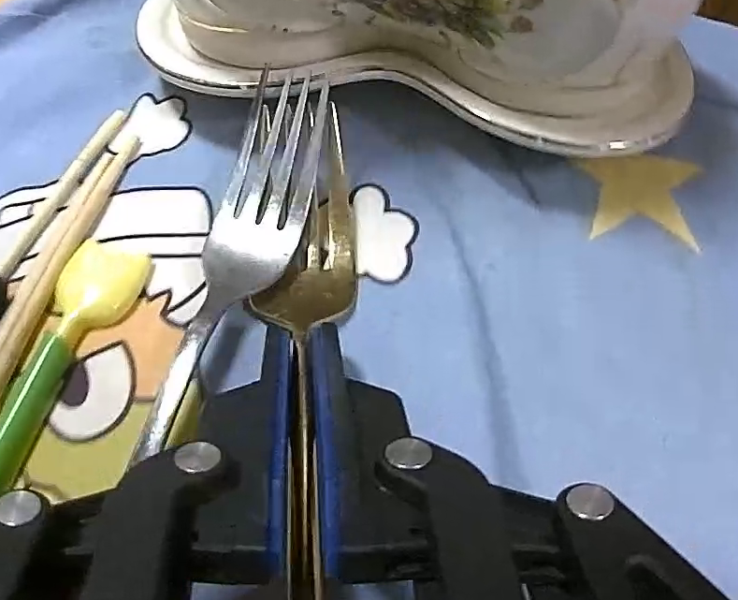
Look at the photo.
camera to the surface at <547, 328> distance pls
Give it in cm. Just the number.

13.8

Which object has the greater depth, the silver fork or the surface at <645, 508>?

silver fork

Where in the image do you see a yellow-and-green spoon, and how far from the camera (in cm)?

<86, 294>, 14.1 centimeters

Say whether the gold fork is located less than 20 centimeters from the camera that shot this.

yes

